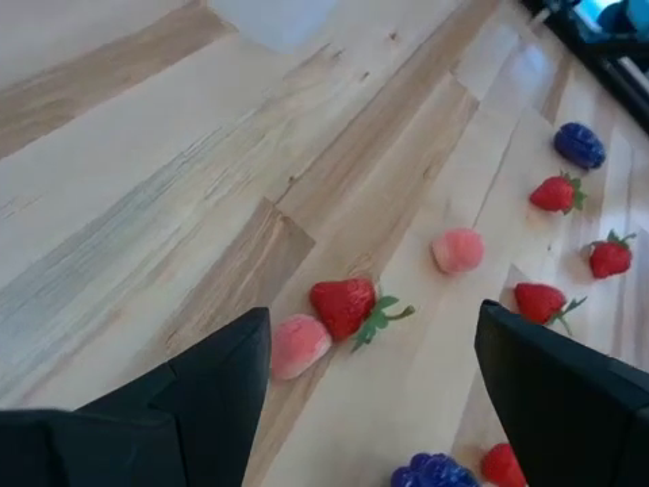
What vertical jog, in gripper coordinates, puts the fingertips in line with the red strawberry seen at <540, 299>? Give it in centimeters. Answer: 8.6 down
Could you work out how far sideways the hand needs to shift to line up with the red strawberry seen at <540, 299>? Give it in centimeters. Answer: 13.9 to the right
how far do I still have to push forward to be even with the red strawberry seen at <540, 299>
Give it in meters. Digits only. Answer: 0.185
